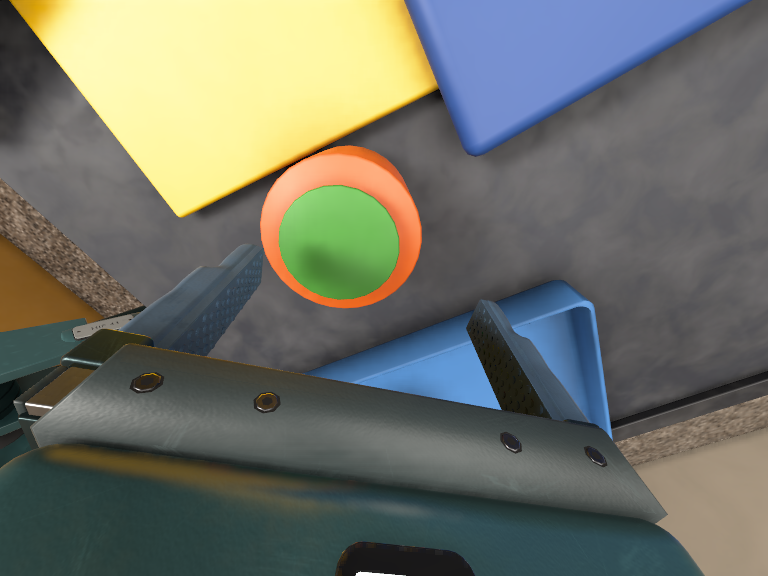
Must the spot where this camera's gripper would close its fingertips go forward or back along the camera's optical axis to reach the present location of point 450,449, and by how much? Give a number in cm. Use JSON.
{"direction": "back", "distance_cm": 9.5}

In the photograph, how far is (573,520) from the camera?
51 millimetres

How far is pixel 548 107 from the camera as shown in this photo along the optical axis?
18.4 cm

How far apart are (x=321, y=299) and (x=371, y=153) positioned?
0.10 m

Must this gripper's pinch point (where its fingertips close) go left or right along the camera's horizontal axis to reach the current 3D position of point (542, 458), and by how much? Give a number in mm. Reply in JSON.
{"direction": "right", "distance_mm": 38}

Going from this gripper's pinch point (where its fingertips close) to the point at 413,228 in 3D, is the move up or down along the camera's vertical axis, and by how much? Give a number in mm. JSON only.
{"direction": "up", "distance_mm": 36}

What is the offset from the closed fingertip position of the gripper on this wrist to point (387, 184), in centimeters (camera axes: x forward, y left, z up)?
(0.8, -0.7, 5.7)

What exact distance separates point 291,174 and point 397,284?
8.8 centimetres

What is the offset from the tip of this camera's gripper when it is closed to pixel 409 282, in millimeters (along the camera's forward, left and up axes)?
(129, -30, 7)

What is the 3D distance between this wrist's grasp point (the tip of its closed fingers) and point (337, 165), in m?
0.07

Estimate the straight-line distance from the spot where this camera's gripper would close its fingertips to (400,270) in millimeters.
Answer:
37

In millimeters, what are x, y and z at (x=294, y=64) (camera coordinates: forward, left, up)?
(189, 57, 142)

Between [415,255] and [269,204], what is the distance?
0.291ft

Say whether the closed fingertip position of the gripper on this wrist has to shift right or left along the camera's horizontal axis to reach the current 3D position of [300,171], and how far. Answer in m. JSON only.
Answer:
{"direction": "left", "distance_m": 0.039}

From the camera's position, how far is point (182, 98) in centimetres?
19.7

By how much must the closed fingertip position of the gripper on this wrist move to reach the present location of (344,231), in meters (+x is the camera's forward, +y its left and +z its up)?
(0.007, 0.016, 0.032)

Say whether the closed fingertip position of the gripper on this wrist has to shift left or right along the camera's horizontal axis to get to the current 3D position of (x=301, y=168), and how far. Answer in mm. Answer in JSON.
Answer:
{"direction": "left", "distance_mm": 38}

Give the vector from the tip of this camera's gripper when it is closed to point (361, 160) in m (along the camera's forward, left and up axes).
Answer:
(0.003, 0.006, 0.068)

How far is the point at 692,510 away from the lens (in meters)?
1.47

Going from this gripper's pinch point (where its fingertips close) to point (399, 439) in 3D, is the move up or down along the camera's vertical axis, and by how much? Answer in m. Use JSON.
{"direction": "down", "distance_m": 0.027}
